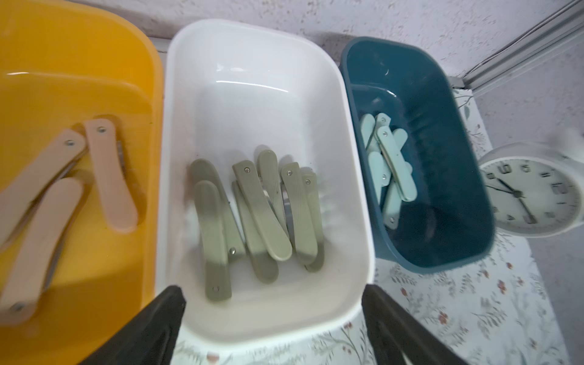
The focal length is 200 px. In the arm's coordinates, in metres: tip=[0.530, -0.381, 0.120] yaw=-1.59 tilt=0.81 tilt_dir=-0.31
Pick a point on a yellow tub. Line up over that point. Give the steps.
Yellow tub: at (82, 67)
Where the gripper would land: (247, 273)
Offset right in the image ≈ -0.154 m
Offset up in the image ≈ 0.165 m
Image right, in the arm's axes = (cos(yaw), sin(yaw)) = (cos(-1.59), sin(-1.59)) = (-0.019, -1.000)
Image up, in the arm's axes = (-sin(yaw), cos(yaw)) = (1.000, -0.019)
Move = offset right * image right + offset up * image up = -0.154 * (-0.019, -1.000) + 0.165 * (1.000, -0.019) = (0.168, 0.151) m
New position = tip + move = (0.530, -0.381) + (0.168, 0.151) = (0.698, -0.230) m
Length of the move = sqrt(0.168^2 + 0.151^2) = 0.226 m
Lined up before the move (within 0.02 m)? 0.226 >= 0.02, so no
